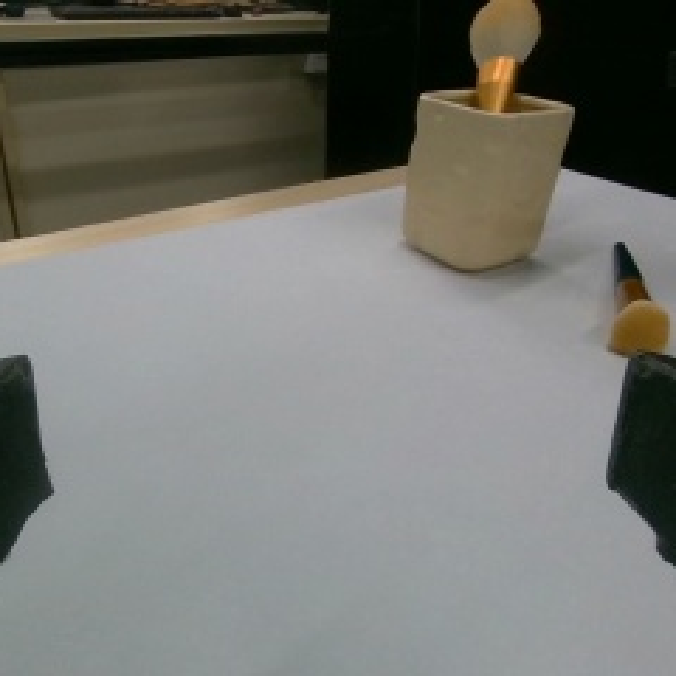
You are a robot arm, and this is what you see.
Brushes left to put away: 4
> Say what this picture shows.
It shows a table with one brush standing in a cream-coloured holder and another brush lying nearby, seen between two dark gripper fingers.
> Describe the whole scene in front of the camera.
A cream-coloured, square-sided holder stands on a pale tabletop with a brush sticking out of it, bristles up. Another brush with a dark handle lies on the table to the right, and dark gripper fingers show at the left and right edges. Behind the table are a light-coloured cabinet or counter with items on top and a dark area.
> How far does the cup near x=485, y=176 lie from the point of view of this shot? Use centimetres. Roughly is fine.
39 centimetres
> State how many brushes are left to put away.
4 brushes
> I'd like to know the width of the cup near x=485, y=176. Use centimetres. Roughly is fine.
10 centimetres
